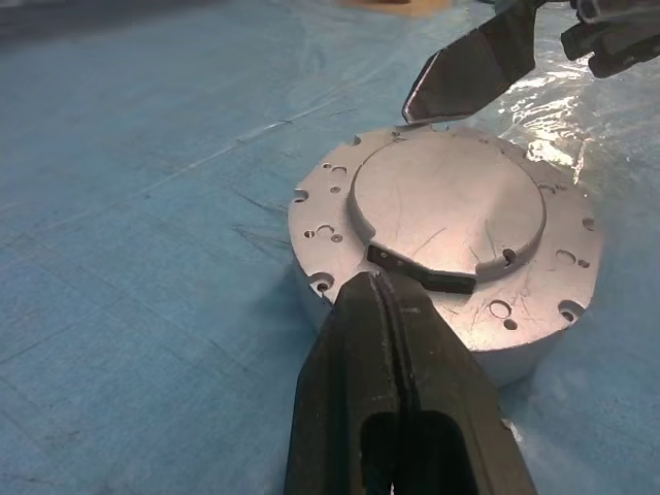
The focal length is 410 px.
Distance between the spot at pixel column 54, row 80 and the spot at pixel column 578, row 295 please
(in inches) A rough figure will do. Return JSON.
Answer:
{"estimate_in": 14}
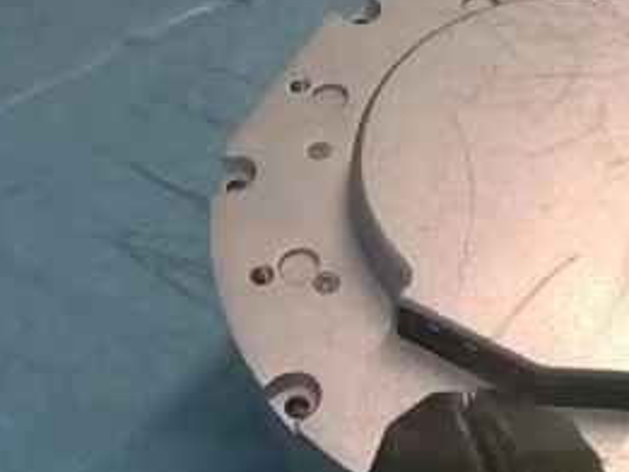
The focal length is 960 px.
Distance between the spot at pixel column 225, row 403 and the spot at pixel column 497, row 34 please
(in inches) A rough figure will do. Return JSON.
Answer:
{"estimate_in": 3}
